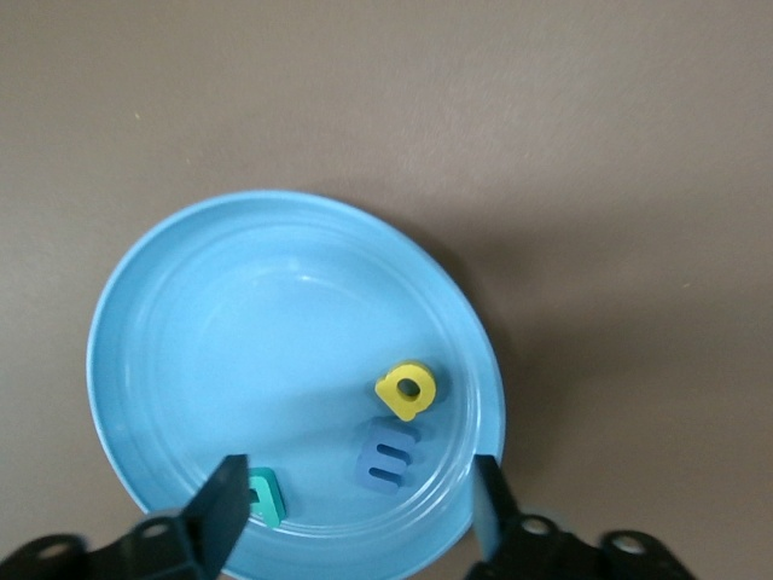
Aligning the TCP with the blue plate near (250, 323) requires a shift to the left.
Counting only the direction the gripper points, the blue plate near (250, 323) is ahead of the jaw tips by 0.062 m.
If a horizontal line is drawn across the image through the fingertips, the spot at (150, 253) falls above it.
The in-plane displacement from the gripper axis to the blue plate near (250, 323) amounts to 0.056 m to the left and 0.044 m up.
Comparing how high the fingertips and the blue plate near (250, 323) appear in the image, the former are lower.
